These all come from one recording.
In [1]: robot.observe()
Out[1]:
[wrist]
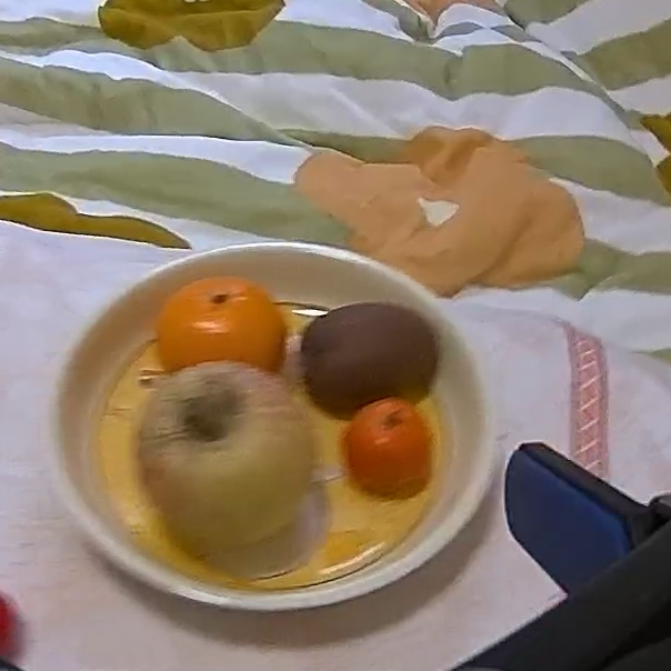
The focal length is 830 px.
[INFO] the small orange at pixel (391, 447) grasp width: 3.9 centimeters
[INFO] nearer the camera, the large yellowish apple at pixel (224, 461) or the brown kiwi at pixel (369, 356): the large yellowish apple
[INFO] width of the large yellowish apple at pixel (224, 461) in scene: 6.6 centimeters
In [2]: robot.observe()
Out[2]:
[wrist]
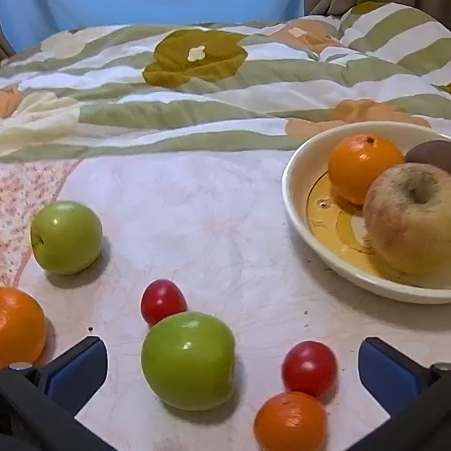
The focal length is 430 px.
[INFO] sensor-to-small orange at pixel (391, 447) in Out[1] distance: 33.7 centimeters
